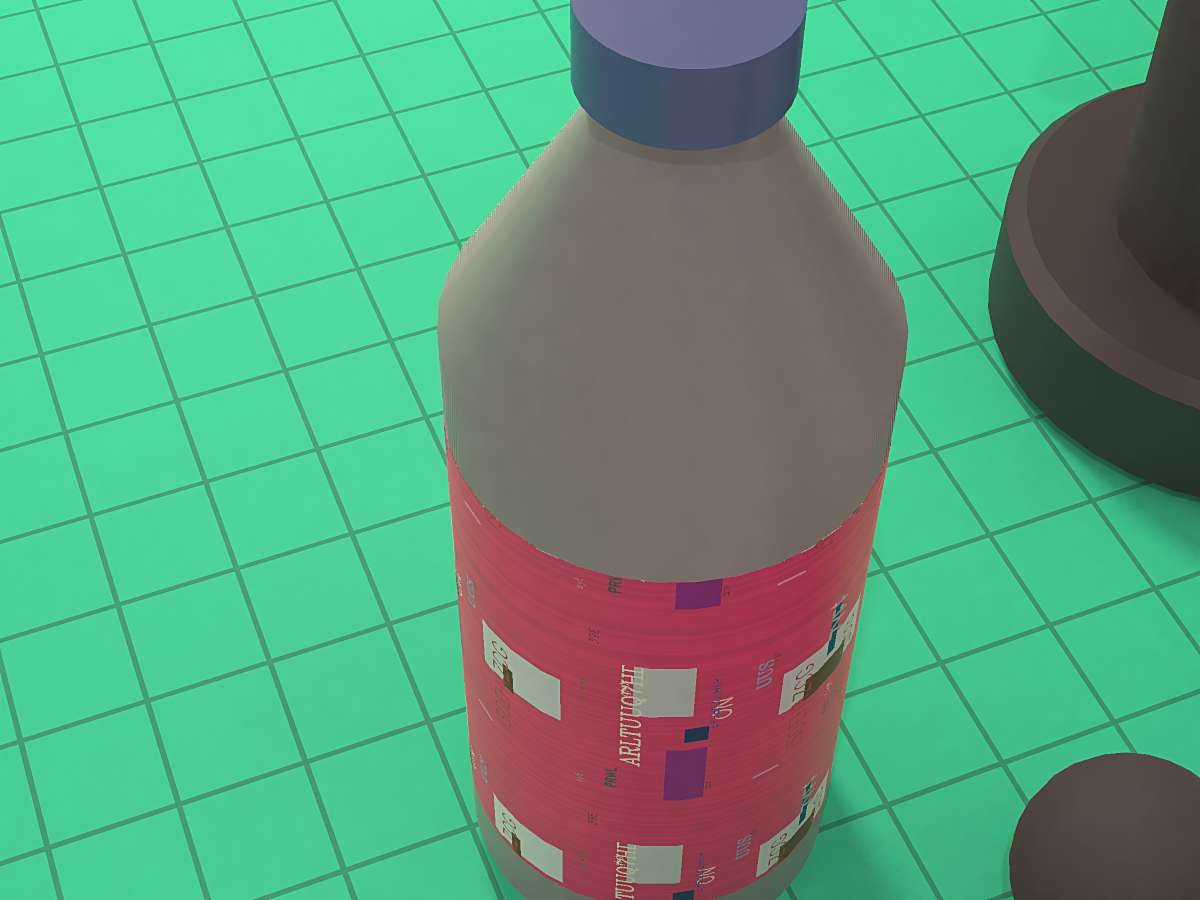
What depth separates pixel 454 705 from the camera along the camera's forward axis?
412mm

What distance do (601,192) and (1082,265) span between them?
0.21 metres

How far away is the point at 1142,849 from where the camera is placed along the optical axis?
0.34 meters

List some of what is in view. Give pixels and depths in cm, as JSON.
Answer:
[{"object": "bottle", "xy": [665, 466], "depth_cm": 27.3}]

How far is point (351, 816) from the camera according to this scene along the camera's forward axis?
39.5 cm

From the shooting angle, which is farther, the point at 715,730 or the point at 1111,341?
the point at 1111,341

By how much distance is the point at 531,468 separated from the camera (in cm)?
28.0

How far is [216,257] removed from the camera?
1.625ft

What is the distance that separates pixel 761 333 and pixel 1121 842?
5.22 inches

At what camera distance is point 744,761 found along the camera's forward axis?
1.092ft

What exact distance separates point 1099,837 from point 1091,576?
0.10 metres

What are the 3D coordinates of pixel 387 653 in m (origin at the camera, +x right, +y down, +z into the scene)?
(-0.045, 0.043, 0.420)

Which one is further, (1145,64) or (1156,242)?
(1145,64)

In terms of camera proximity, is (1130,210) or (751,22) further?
(1130,210)

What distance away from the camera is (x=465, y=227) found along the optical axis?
19.80 inches

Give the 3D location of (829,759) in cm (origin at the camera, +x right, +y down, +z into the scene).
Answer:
(4.2, 5.6, 36.6)

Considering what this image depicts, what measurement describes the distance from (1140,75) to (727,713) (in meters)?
0.29

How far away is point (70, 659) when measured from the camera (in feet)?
1.37
